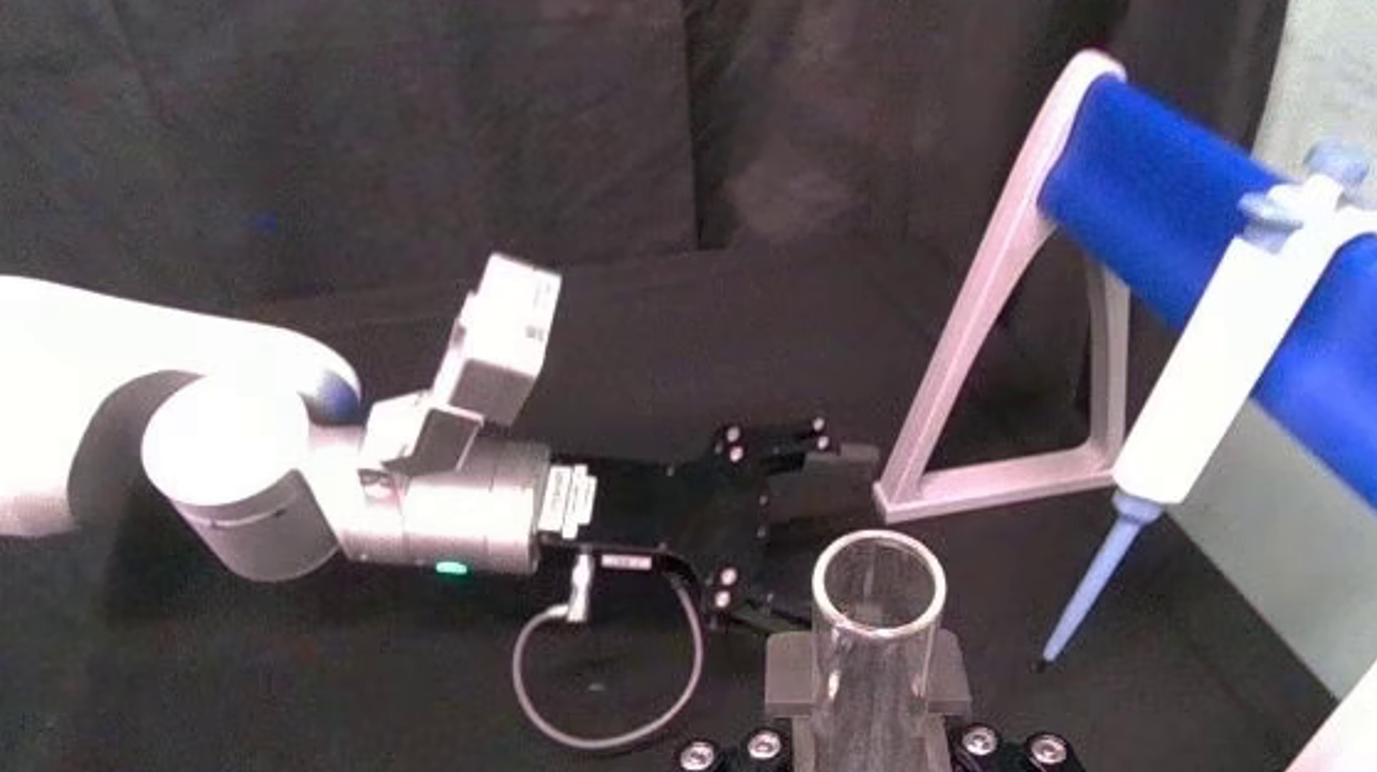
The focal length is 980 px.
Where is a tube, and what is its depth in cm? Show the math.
Location: (874, 580)
Edges: (818, 694), (924, 694)
Apparent span = 924 - 818 = 106 px
Actual span ≈ 1.5 cm
Distance = focal length * actual span / apparent span = 980 * 1.5 / 106 = 13.9 cm
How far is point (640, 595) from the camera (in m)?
0.525
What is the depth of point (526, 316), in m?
0.304
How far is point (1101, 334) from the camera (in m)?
0.552
